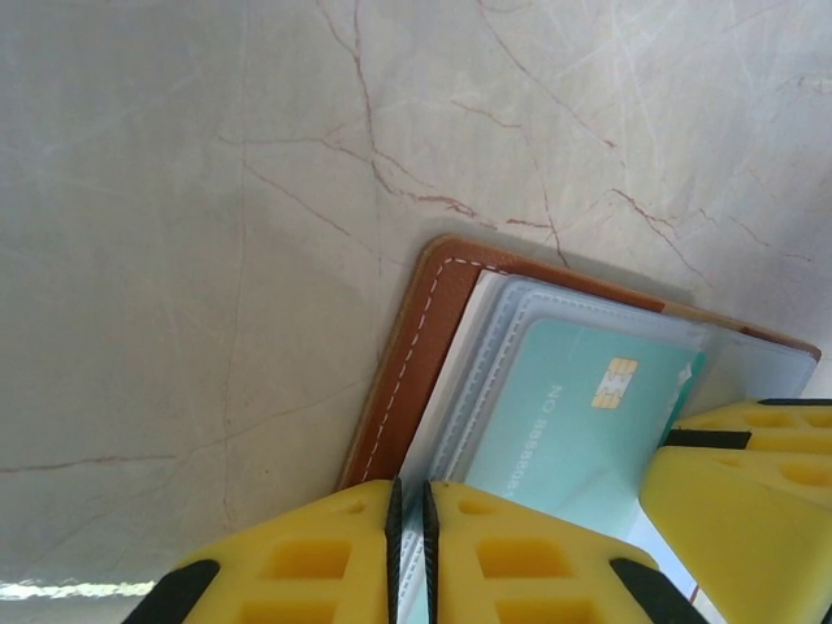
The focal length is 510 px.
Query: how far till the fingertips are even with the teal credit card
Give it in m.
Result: 0.012 metres
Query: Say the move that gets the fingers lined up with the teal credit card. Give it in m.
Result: right: 0.033 metres, then up: 0.015 metres
